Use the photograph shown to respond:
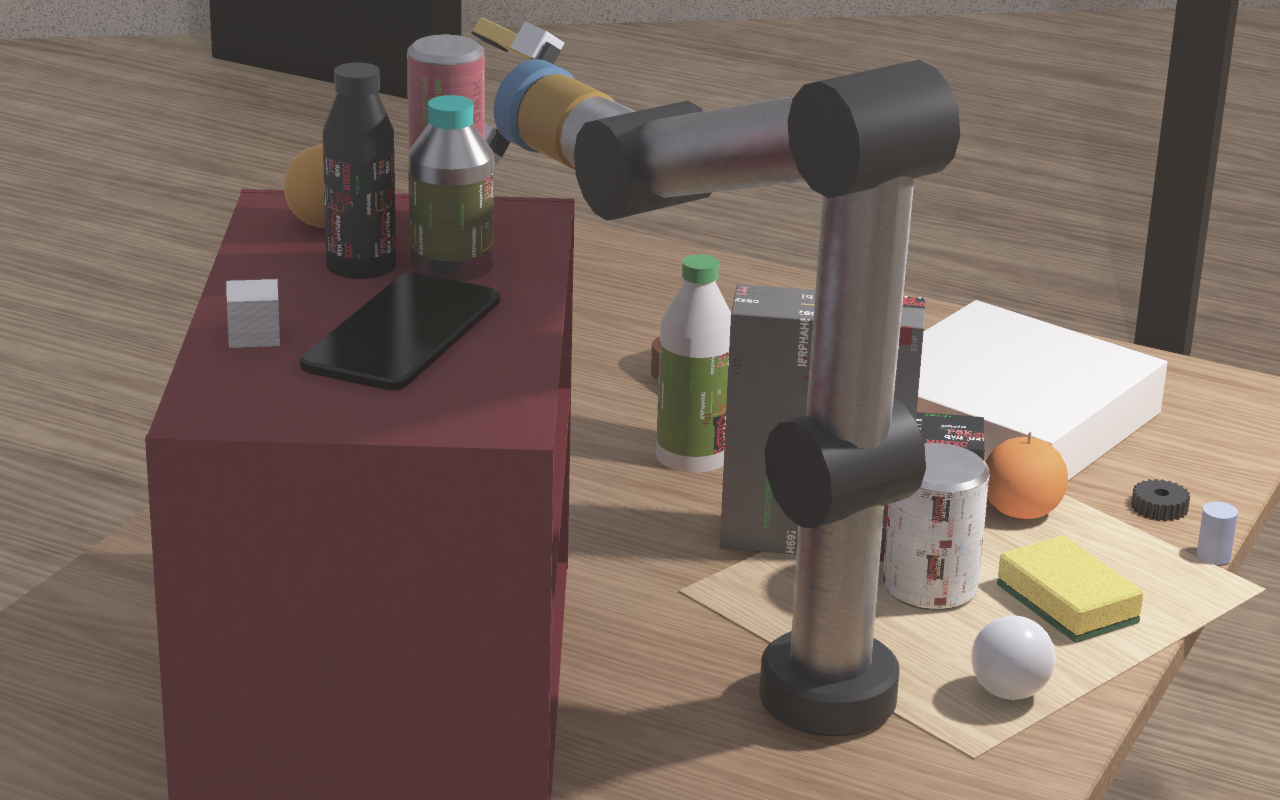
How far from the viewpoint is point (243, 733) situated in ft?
5.410

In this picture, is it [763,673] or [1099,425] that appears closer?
[763,673]

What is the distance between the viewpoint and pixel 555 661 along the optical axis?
1910 mm

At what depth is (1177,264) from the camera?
3.887m

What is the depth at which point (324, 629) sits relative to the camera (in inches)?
63.52

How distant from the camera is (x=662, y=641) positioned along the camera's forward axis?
6.395 ft

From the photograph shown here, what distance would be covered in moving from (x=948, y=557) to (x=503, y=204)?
43.0 cm

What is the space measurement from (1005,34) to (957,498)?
351.3 centimetres

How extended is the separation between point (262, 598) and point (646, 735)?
1.155 feet

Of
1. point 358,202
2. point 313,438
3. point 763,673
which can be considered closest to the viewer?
point 313,438

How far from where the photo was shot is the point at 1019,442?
83.17 inches

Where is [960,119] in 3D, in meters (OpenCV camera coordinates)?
(0.600, -0.525, 4.880)

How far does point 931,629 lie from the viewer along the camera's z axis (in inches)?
77.64

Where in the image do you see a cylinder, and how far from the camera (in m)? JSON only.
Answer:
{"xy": [1217, 533], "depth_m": 2.059}

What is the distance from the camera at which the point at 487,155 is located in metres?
1.750

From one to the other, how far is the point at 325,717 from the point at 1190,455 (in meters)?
0.911

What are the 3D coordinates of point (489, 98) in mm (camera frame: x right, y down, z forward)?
(-283, -568, 4910)

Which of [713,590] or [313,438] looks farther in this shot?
[713,590]

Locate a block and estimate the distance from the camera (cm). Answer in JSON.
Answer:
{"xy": [253, 313], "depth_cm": 166.0}
